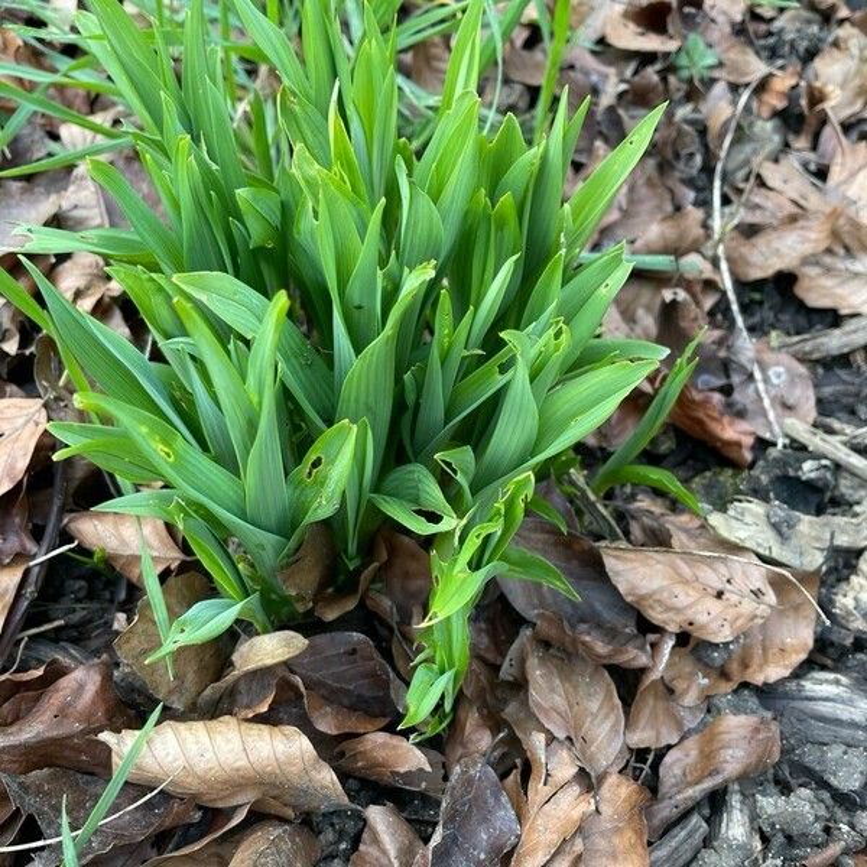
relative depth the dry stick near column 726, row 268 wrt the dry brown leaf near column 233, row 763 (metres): 0.183
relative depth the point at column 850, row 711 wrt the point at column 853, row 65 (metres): -0.195
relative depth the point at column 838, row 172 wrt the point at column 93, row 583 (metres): 0.148
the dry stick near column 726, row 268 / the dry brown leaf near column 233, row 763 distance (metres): 0.304
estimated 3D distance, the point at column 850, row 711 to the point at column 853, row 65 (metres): 0.326
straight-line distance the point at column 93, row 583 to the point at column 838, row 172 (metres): 0.366
